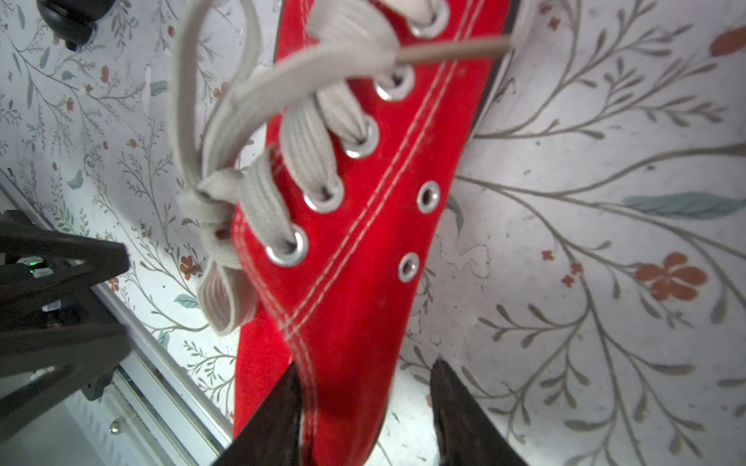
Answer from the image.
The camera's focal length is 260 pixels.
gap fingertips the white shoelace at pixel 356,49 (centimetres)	9.6
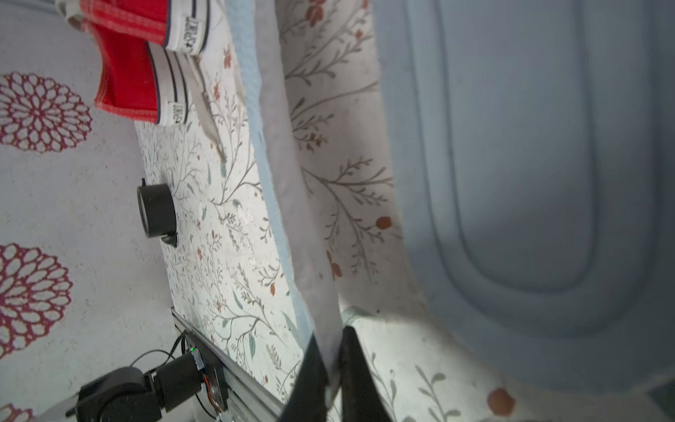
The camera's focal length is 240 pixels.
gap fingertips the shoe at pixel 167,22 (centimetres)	24.2
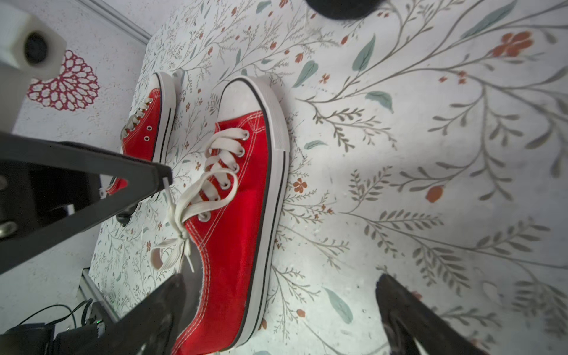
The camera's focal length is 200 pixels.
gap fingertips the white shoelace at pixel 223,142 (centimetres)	13.1
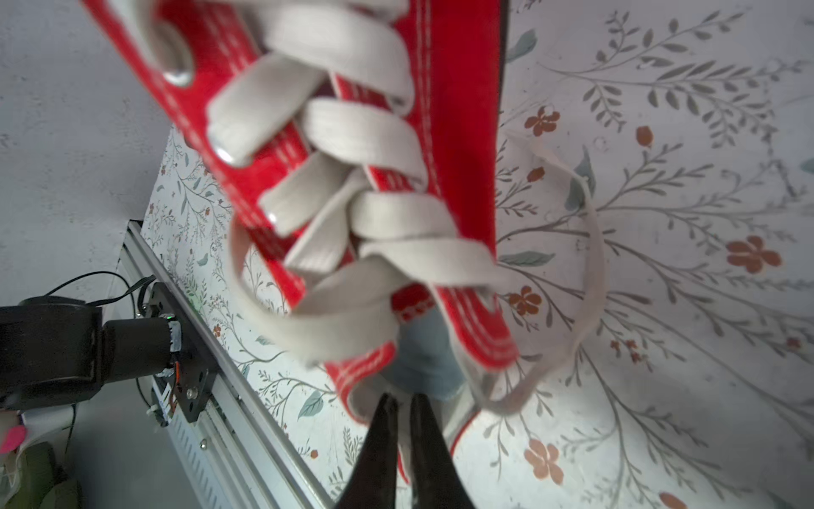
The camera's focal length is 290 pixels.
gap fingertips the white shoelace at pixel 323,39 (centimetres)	9.7
